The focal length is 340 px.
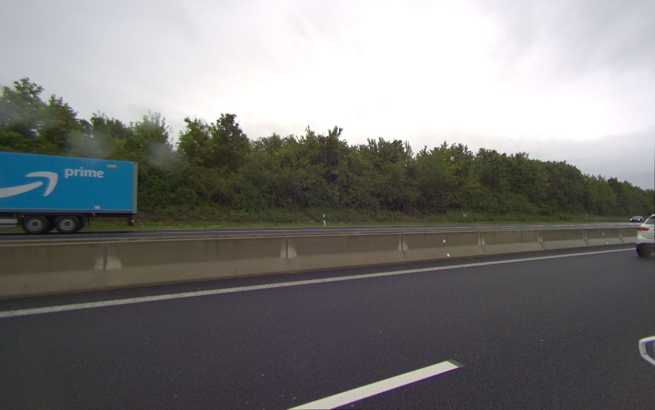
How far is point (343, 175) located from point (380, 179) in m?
5.30

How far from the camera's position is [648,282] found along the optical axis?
7170 mm

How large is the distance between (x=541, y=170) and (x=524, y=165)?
375 cm

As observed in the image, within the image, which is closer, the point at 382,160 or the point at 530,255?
the point at 530,255

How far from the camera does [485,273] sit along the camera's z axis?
7.77m

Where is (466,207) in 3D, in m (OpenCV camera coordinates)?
(21.06, 0.04, 51.74)

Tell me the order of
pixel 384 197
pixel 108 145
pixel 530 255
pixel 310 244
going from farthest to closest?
pixel 384 197 > pixel 108 145 > pixel 530 255 > pixel 310 244

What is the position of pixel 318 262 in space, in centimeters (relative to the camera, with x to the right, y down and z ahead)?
(-27, 126, 802)

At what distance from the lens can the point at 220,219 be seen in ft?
94.1

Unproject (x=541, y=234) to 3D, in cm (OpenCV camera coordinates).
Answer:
(836, 103, 1327)

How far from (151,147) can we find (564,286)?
127 feet

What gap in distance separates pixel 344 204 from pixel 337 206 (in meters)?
1.24

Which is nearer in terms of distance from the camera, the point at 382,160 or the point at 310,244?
the point at 310,244

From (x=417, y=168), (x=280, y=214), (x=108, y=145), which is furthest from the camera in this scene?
(x=417, y=168)

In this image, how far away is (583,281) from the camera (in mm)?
7119

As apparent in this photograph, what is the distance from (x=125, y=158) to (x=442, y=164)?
3903 centimetres

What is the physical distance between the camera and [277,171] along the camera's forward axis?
3484 cm

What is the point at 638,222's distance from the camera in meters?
11.3

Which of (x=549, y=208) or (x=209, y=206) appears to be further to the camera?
(x=549, y=208)

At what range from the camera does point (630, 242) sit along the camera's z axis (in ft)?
37.4

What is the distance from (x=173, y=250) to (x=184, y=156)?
26.0 metres

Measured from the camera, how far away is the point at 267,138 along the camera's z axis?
45661 millimetres

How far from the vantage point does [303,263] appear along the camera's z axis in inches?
309
